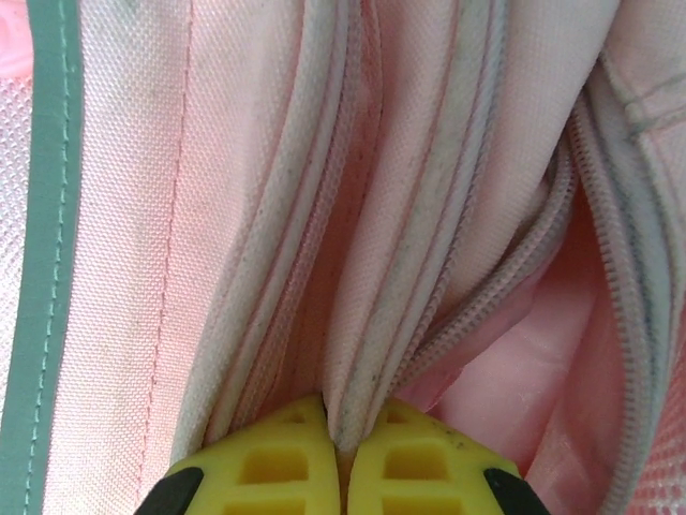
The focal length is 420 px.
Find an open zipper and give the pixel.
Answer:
(504,290)

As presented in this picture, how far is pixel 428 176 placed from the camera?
0.070 m

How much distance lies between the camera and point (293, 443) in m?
0.071

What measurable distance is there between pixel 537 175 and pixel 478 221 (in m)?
0.014

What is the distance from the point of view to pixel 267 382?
0.082 metres

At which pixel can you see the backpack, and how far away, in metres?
(268, 215), 0.071 metres

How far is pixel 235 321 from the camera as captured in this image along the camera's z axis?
73mm

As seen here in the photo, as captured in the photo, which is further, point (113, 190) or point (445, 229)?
point (113, 190)

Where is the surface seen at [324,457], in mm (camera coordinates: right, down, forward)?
(-3, 31, 66)

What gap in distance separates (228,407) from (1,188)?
74 mm

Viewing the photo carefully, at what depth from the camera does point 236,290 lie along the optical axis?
7.3 centimetres

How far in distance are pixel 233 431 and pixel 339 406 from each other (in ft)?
0.072

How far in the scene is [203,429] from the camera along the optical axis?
0.074m

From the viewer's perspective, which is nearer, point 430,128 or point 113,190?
point 430,128

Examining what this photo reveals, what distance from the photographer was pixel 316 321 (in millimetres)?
88

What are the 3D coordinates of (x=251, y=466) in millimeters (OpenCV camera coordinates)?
(-15, 33, 67)

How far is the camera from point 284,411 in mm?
83

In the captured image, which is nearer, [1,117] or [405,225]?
[405,225]
